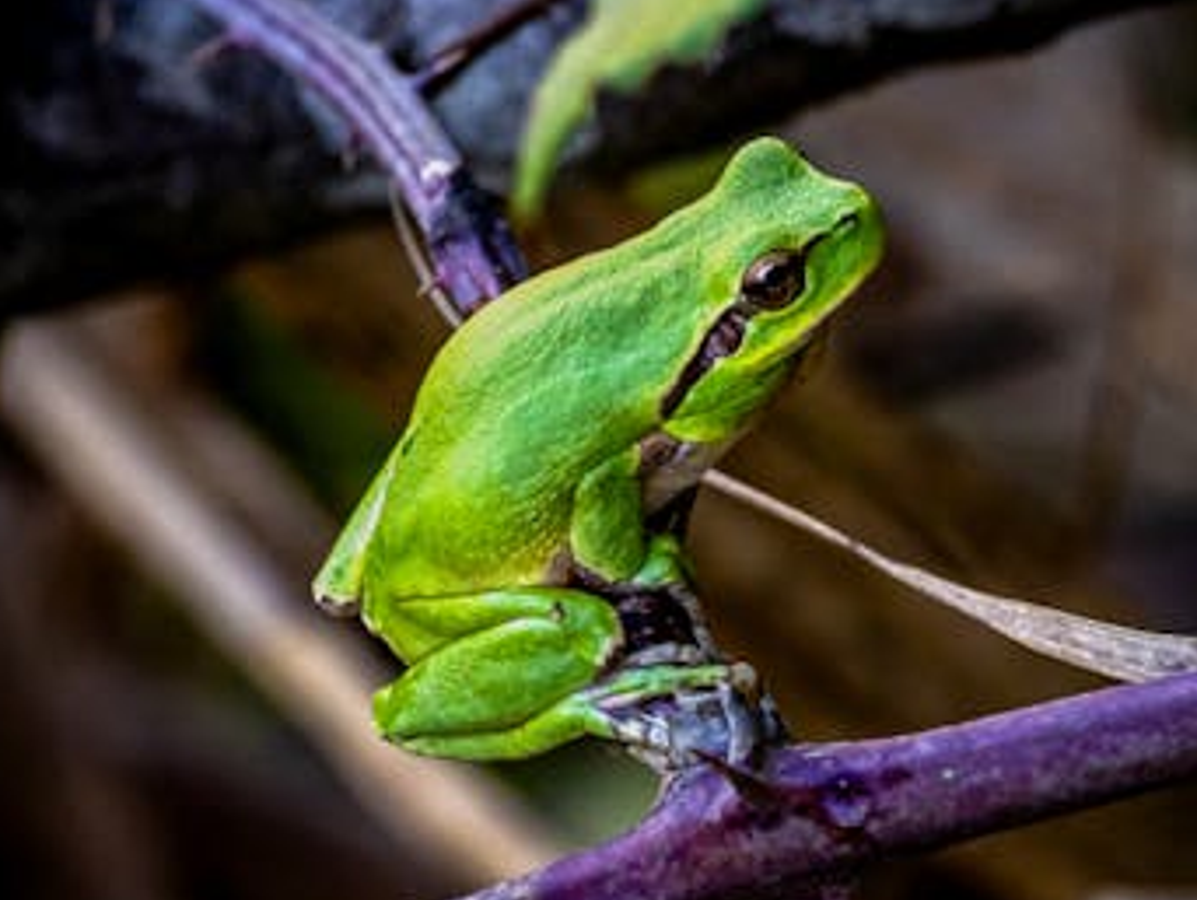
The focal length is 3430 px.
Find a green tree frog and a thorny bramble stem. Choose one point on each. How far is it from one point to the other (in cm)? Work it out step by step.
Green tree frog: pixel (596, 481), depth ~ 21.5 cm
Thorny bramble stem: pixel (806, 838), depth ~ 19.0 cm
Difference in the image plane ~ 2.3 cm
Depth difference = 21.5 - 19.0 = 2.5 cm
Distance = sqrt(difference in the image plane**2 + depth difference**2) = sqrt(2.3**2 + 2.5**2) = 3.4 cm
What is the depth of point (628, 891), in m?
0.191
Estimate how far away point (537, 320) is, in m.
0.211
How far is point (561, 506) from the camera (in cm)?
21.5
